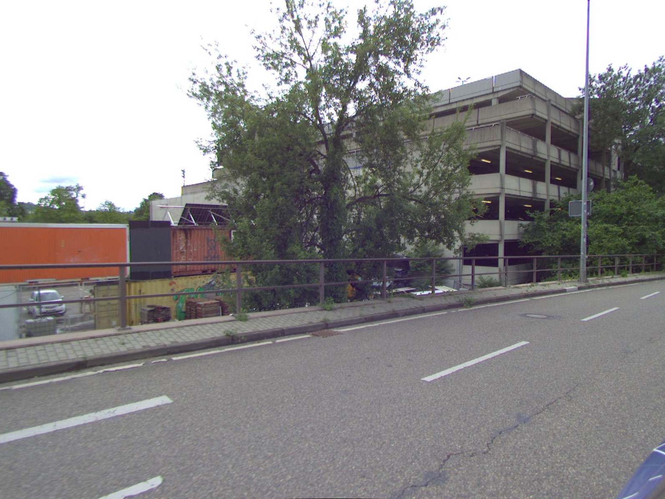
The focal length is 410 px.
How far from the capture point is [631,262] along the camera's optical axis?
2292cm

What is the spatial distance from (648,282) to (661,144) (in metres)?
18.3

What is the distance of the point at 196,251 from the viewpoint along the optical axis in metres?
23.5

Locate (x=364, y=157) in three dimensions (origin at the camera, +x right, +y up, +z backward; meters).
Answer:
(0.93, 2.58, -12.03)

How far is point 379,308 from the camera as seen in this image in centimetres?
911

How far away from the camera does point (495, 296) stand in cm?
1185

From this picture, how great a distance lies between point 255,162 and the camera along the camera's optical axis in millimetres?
9520

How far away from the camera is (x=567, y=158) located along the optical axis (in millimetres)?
33129

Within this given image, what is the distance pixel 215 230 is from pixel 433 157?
6.71m

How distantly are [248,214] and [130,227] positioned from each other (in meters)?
12.8

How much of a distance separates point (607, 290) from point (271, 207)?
1236cm

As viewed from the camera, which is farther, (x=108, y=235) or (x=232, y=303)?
(x=108, y=235)

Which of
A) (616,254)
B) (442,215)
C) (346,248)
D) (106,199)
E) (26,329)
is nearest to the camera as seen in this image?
(442,215)

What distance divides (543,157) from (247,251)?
90.1 feet

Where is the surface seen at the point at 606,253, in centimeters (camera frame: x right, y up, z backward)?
(1500, -18, -2251)

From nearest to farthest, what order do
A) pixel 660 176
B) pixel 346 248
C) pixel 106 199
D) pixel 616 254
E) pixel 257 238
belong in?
pixel 257 238, pixel 346 248, pixel 616 254, pixel 660 176, pixel 106 199

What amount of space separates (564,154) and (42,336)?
36498 mm

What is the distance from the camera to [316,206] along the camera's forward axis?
35.7ft

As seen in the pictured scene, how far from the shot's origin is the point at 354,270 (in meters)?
13.8

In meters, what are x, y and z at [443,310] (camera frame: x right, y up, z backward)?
(2.68, -1.41, -9.97)

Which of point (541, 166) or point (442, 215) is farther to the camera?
point (541, 166)

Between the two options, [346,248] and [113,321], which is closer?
[346,248]

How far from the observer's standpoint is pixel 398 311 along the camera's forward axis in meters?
9.18
